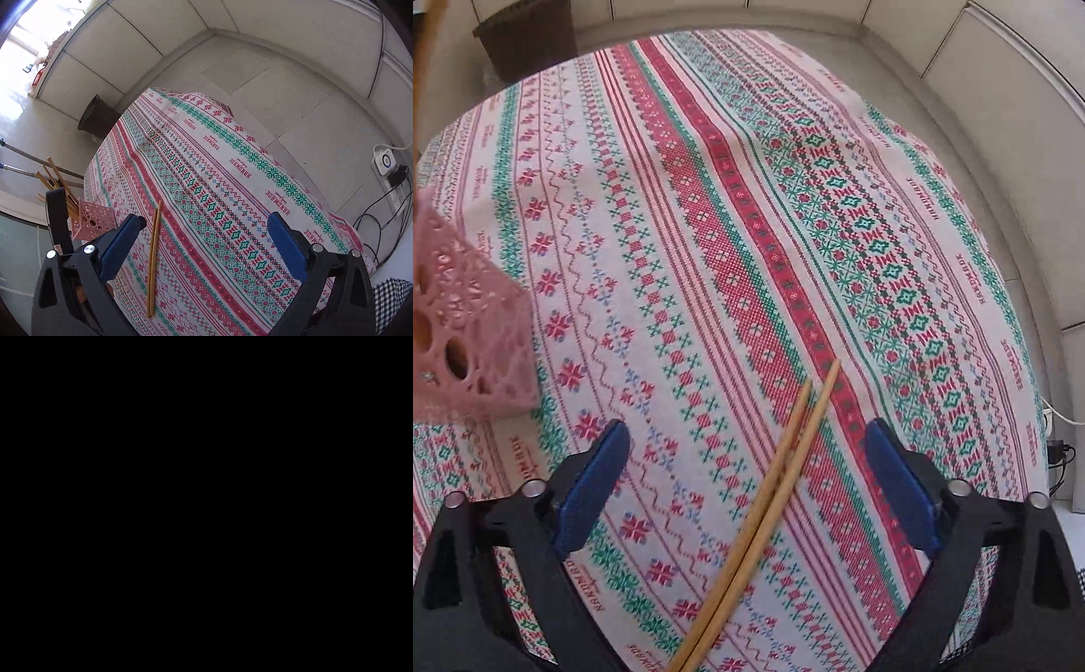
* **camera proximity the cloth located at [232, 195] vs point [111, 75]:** the cloth located at [232, 195]
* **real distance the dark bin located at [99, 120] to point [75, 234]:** 78.1 cm
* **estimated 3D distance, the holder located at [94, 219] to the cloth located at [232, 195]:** 29.1 cm
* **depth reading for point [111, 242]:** 7.2 cm
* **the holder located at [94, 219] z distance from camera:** 27.3 cm
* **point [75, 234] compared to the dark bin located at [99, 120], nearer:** point [75, 234]
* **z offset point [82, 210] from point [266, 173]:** 6.0 cm
